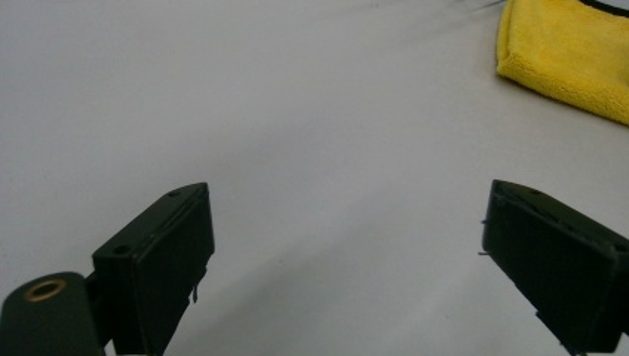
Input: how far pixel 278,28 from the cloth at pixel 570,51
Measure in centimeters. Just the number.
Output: 23.0
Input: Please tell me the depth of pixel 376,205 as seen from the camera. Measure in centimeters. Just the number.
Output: 16.3
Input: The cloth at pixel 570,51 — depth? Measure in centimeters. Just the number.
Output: 24.9
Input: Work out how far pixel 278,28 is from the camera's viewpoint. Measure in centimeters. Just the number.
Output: 25.6
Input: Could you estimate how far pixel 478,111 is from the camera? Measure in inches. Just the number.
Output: 8.6
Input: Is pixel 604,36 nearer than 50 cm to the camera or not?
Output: Yep.
